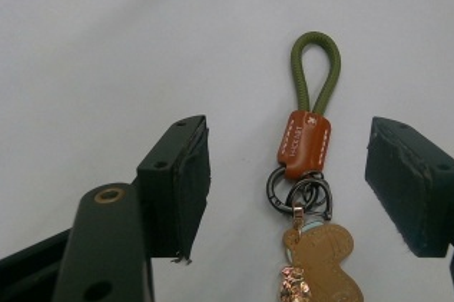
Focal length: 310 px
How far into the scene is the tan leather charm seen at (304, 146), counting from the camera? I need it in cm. 17cm.
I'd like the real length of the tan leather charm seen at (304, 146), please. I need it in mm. Best guess, 38mm.
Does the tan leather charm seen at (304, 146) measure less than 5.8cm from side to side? Yes
